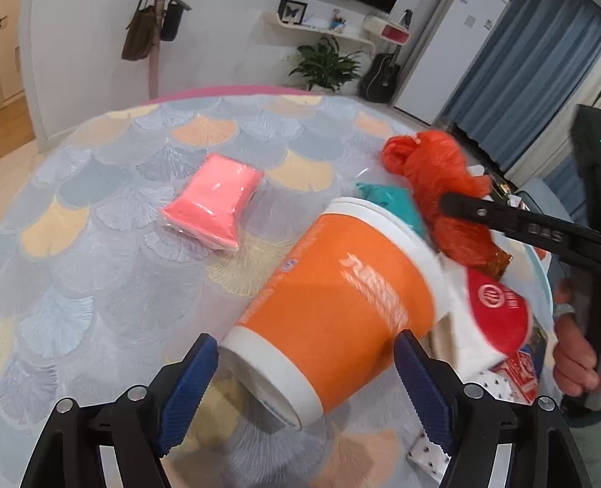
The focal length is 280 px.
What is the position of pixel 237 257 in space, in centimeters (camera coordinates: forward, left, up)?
(16.2, 3.7, -0.8)

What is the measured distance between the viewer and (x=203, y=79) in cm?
141.1

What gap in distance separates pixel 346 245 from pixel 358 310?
0.101ft

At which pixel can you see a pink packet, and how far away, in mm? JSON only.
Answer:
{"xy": [212, 205], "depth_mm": 151}

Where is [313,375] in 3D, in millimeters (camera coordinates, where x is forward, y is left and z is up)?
(95, -5, -48)

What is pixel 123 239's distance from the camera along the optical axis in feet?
0.476

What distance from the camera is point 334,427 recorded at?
12.2 cm

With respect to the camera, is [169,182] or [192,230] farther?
[169,182]

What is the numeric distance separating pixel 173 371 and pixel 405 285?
4.05 inches

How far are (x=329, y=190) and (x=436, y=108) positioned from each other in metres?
2.697

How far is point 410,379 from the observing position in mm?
88

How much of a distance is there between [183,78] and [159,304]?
1679mm

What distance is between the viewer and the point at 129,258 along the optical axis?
140 mm

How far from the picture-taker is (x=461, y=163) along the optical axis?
0.192 meters

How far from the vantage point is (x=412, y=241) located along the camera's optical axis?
129 mm

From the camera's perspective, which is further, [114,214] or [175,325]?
[114,214]

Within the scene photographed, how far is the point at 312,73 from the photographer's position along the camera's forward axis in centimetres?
165.5

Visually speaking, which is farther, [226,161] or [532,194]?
[532,194]
